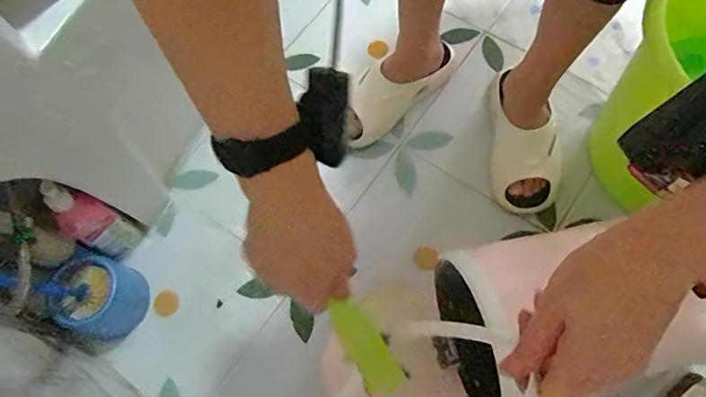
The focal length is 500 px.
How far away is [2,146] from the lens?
518 millimetres

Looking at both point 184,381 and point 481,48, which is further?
point 481,48

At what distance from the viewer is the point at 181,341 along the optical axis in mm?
756

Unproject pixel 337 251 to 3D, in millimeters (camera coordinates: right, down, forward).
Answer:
(-12, 42, 397)

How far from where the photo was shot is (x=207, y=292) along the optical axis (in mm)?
791

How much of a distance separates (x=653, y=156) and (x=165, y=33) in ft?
0.94

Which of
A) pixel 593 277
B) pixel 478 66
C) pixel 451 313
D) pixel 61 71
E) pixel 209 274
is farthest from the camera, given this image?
pixel 478 66

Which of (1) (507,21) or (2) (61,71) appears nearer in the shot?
(2) (61,71)

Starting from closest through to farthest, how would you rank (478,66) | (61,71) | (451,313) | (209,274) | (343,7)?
(61,71) → (451,313) → (209,274) → (478,66) → (343,7)

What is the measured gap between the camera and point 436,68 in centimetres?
88.2

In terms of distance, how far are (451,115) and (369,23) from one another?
0.29 m

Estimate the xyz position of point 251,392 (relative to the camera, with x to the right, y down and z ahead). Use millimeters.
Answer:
(-150, 290, 746)

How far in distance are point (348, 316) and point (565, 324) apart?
0.703 feet

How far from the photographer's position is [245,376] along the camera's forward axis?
75.1cm

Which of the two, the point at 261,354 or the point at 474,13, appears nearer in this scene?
the point at 261,354

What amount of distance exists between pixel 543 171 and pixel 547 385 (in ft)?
1.83

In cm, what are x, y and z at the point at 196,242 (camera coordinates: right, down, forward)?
(-26.0, 7.2, 83.1)

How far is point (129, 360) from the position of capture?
29.08 inches

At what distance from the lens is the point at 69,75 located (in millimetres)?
566

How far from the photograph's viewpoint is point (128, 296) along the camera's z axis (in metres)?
0.75

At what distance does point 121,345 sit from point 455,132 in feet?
2.14

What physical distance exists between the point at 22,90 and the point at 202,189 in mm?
373

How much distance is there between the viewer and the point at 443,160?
2.962 feet
